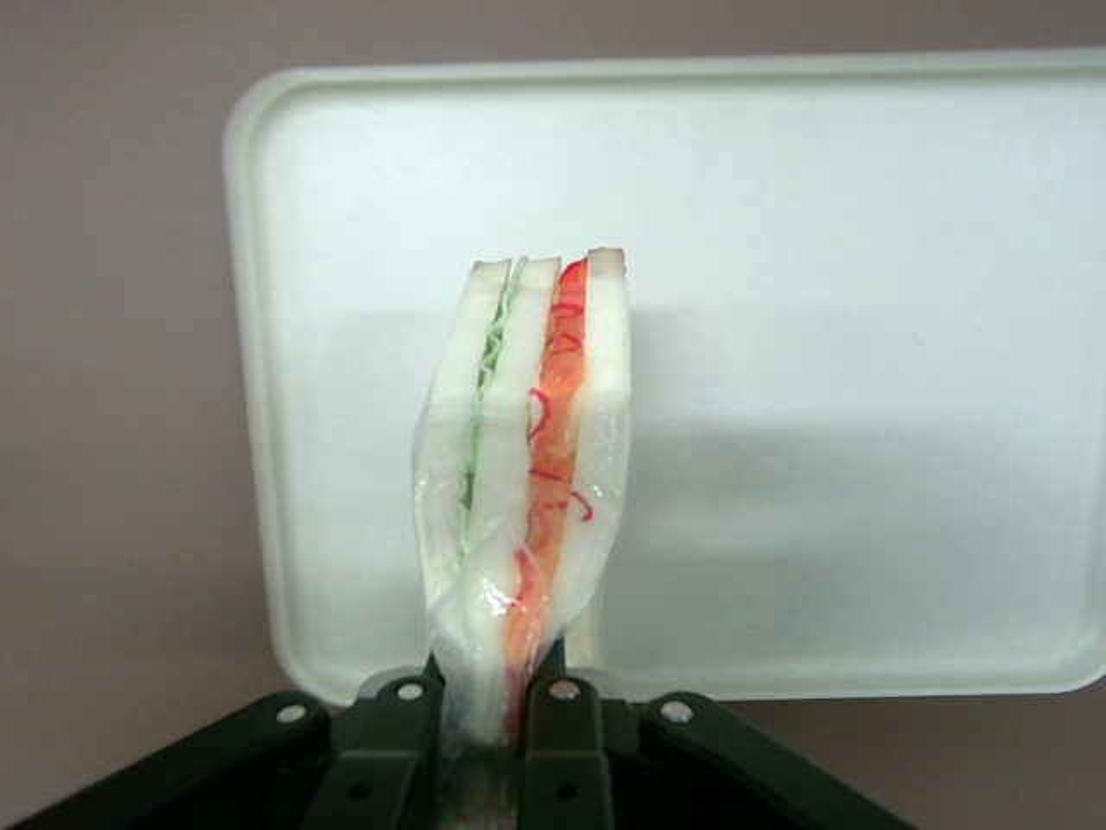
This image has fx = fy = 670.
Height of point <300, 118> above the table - 0mm.
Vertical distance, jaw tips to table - 135mm.
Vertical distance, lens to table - 288mm.
